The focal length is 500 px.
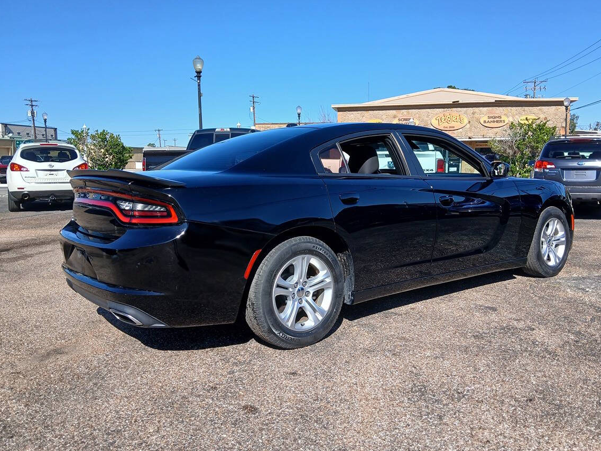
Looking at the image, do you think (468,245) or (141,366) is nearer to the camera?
(141,366)

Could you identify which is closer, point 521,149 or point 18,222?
point 18,222

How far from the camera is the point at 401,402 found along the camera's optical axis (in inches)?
101

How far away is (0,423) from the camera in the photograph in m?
2.40

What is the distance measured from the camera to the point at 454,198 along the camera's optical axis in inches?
161

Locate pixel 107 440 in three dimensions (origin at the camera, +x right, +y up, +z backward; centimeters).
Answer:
(-85, -94, -226)

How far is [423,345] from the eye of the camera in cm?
328

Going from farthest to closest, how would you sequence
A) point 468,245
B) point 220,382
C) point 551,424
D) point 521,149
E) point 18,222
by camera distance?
point 521,149, point 18,222, point 468,245, point 220,382, point 551,424

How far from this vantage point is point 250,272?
305 cm

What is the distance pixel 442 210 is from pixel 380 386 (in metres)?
1.72

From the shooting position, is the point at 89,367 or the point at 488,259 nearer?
the point at 89,367

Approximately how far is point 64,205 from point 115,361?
10.9 meters

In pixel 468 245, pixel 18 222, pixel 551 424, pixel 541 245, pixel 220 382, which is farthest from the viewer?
pixel 18 222

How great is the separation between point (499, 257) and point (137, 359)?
3172 millimetres

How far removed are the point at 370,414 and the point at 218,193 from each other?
1.46 metres

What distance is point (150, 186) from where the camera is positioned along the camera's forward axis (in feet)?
9.33

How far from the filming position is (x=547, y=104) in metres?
28.7

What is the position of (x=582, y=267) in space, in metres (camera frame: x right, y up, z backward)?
(3.07, -0.46, -5.47)

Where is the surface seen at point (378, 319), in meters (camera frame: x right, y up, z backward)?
(0.59, -0.71, -3.80)

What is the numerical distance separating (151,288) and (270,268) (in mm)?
696

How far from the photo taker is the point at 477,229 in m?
4.23

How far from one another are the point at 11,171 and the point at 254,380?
33.1 feet

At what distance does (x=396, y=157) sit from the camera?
4019 mm
